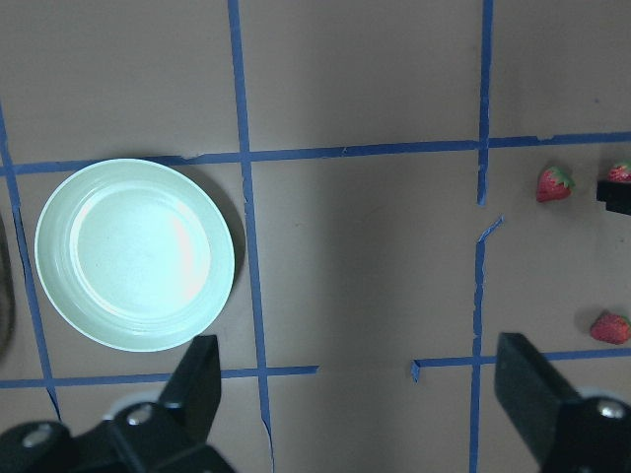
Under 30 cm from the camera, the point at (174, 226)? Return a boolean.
false
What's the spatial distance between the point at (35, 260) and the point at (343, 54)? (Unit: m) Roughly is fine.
approximately 0.38 m
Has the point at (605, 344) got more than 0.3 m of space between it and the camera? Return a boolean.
true
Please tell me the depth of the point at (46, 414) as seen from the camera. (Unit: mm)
approximately 520 mm
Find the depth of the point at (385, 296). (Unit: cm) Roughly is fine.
approximately 49 cm
